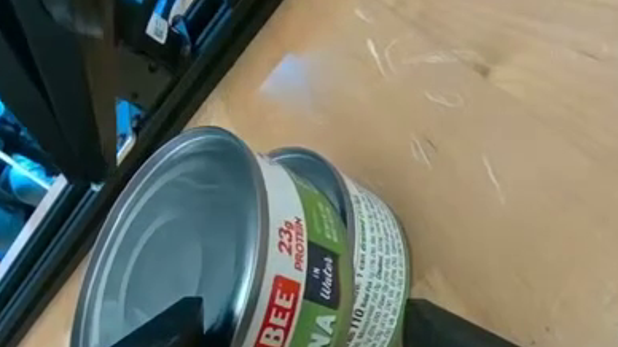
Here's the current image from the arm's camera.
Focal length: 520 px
fingertips to the silver-lidded tuna tin near (242, 295) - 1.7 centimetres.
